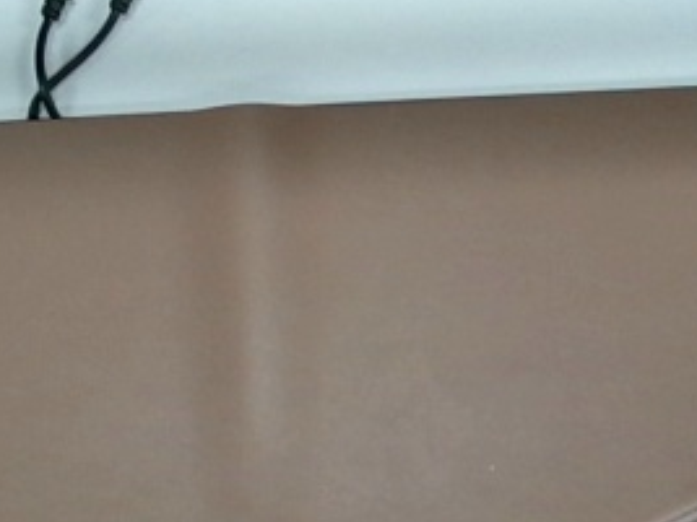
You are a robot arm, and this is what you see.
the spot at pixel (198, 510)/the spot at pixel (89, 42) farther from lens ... The spot at pixel (89, 42).
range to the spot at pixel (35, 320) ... 0.610 m.
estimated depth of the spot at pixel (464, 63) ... 0.680 m.
